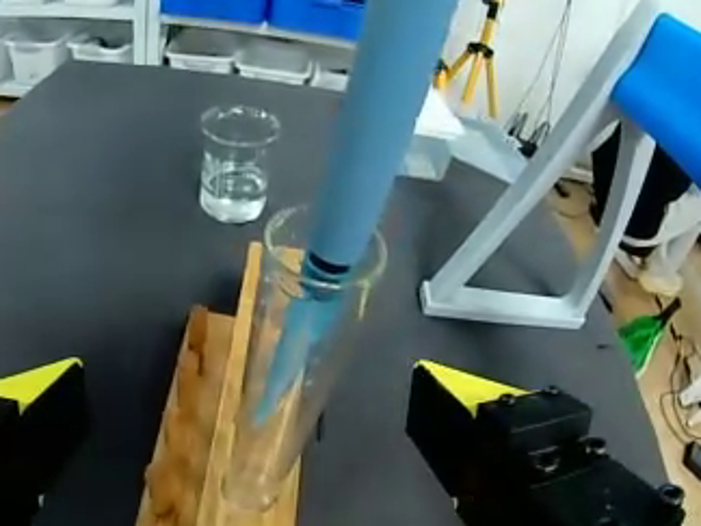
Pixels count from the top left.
Question: What depth does the camera see the surface at (x=159, y=267) at?
(A) 0.074 meters
(B) 0.155 meters
(C) 0.036 meters
(D) 0.324 meters
Answer: (D)

Question: What's the z-distance of the surface at (x=42, y=72) from the camera?
(A) 2.678 meters
(B) 1.583 meters
(C) 4.530 meters
Answer: (B)

Question: Need depth of the surface at (x=353, y=455) from the camera.
(A) 0.261 meters
(B) 0.693 meters
(C) 1.129 meters
(D) 0.425 meters
Answer: (A)

Question: Could you check if the surface at (x=172, y=291) is closer to the camera than 0.8 meters?
(A) Yes
(B) No
Answer: (A)

Question: How far is the surface at (x=353, y=455) from the surface at (x=33, y=115)?
(A) 1.017 meters
(B) 0.501 meters
Answer: (B)

Question: Does the gap between the lens and the surface at (x=303, y=477) exceed 0.1 meters?
(A) No
(B) Yes
Answer: (B)

Question: Between the surface at (x=303, y=477) and the surface at (x=159, y=267), how far is it?
(A) 0.189 meters
(B) 0.394 meters
Answer: (A)

Question: Is the surface at (x=589, y=100) less than 0.4 meters out from the lens?
(A) No
(B) Yes
Answer: (B)

